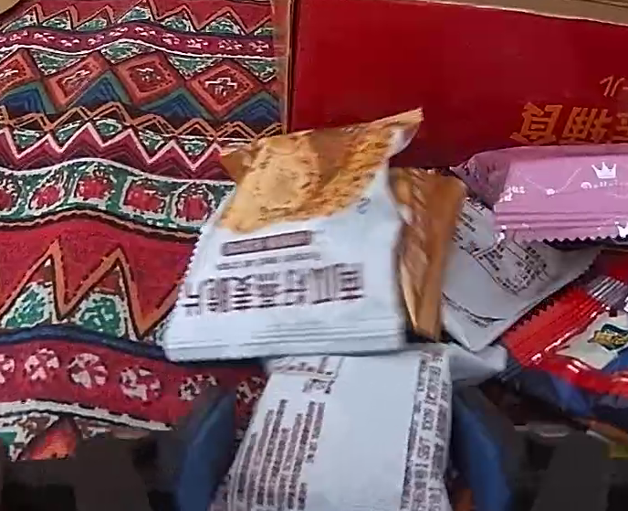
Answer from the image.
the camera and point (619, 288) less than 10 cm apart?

no

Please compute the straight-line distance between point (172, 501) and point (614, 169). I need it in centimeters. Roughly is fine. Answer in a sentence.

The estimated distance from point (614, 169) to point (172, 501) is 16 cm.

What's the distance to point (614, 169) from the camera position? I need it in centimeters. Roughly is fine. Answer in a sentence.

The estimated depth of point (614, 169) from the camera is 19 cm.

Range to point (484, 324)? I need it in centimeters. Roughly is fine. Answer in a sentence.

The camera is separated from point (484, 324) by 18 cm.

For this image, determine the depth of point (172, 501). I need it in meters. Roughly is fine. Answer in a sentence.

In this image, the depth of point (172, 501) is roughly 0.09 m.

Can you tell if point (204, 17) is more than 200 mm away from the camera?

yes

